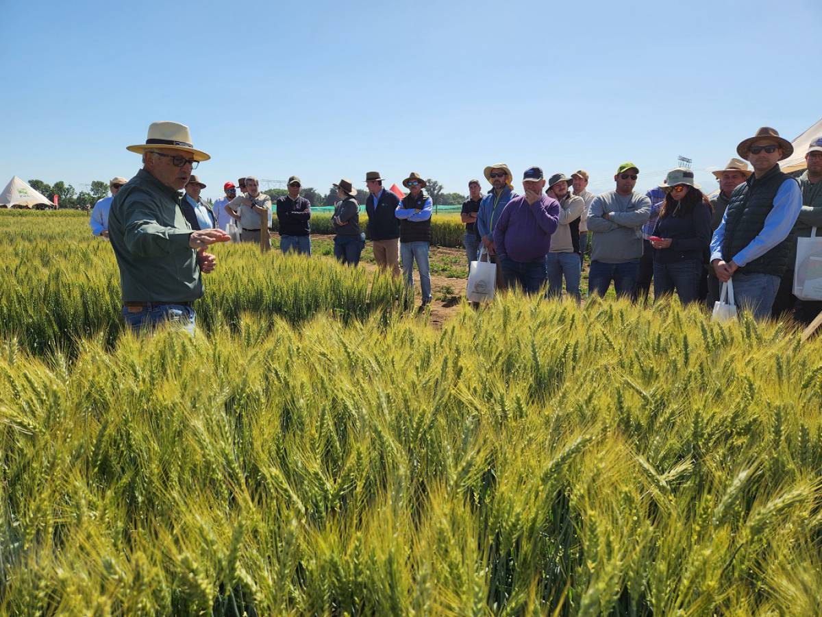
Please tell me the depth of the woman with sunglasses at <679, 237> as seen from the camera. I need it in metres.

~3.83m

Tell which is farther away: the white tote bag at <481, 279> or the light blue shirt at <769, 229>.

the white tote bag

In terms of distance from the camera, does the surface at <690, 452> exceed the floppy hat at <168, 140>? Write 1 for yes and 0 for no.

0

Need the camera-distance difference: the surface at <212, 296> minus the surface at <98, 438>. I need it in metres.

~2.01m

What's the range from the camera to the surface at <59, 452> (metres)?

~1.29m

